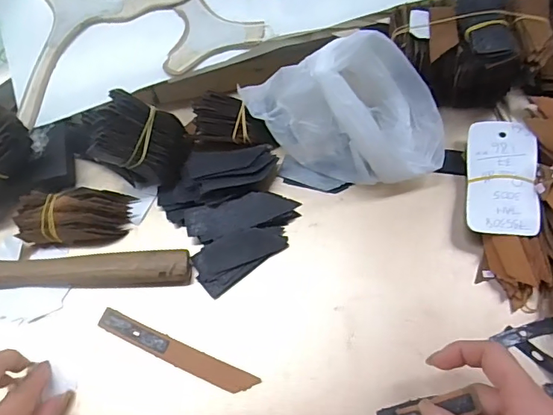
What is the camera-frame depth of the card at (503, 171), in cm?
37.7
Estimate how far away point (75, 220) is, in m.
0.36
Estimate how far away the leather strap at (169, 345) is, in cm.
34.1
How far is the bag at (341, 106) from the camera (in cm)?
37.4
